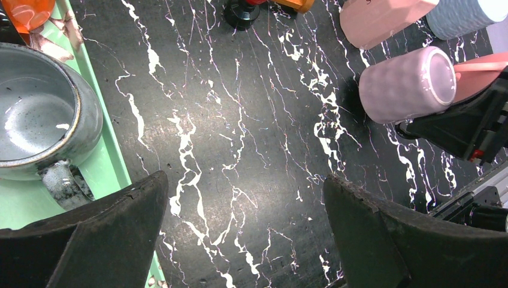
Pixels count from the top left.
Query: Which direction in the picture, right or left, would the grey mug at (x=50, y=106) travel if it were pushed directly away from the gripper?
Result: left
Query: Would it be wrong to say the part of the green tray at (x=29, y=205) is in the left half of the picture?
Result: no
Query: If the next step is backing off from the grey mug, which way, left or right in the camera image, should the gripper head?
Result: right
